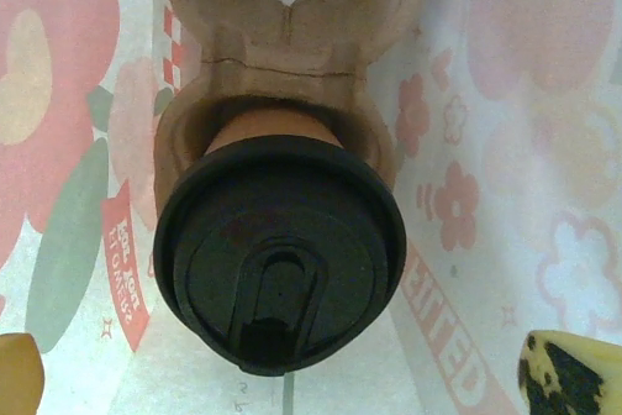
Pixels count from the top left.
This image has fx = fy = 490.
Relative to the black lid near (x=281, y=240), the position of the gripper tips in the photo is lower.
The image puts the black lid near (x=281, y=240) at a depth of 15.4 cm.
